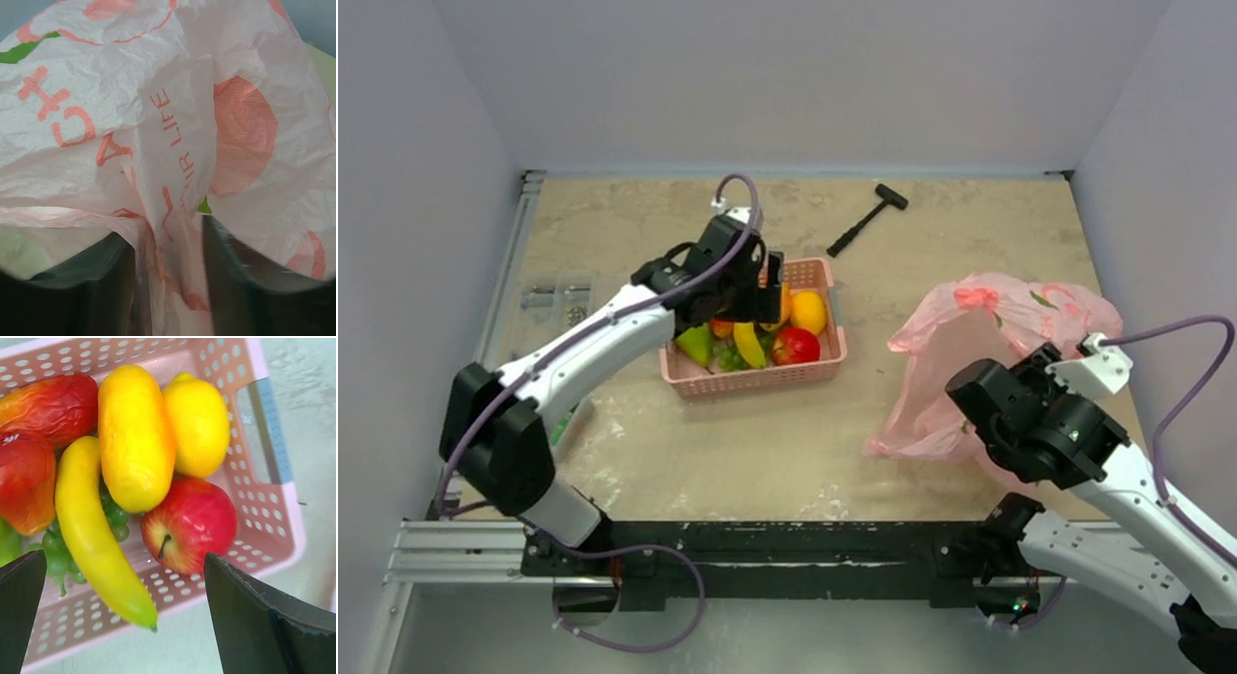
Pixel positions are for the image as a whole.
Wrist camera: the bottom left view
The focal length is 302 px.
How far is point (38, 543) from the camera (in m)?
0.247
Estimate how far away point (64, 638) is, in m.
0.232
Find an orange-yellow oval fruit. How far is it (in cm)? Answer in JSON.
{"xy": [135, 436], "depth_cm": 19.6}
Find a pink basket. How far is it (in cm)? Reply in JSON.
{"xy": [285, 537], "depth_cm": 24.4}
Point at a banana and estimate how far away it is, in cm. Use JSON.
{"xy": [93, 540], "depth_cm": 20.4}
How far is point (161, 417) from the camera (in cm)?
20.9
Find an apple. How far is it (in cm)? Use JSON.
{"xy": [188, 524], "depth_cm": 22.4}
